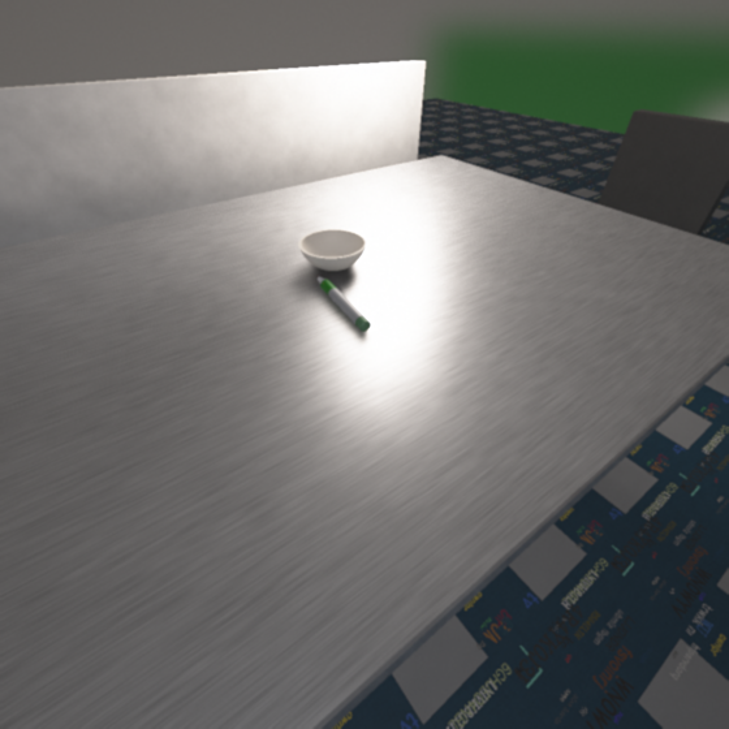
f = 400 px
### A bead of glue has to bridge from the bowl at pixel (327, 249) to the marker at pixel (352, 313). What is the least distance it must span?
approx. 1.4 cm

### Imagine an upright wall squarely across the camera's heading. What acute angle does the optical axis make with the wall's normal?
approx. 41 deg

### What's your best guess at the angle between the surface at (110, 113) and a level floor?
approx. 90 deg

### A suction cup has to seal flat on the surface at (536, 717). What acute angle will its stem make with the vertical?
approx. 0 deg

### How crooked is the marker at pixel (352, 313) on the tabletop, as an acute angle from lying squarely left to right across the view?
approx. 60 deg

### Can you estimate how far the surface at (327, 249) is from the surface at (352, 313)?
approx. 16.8 cm

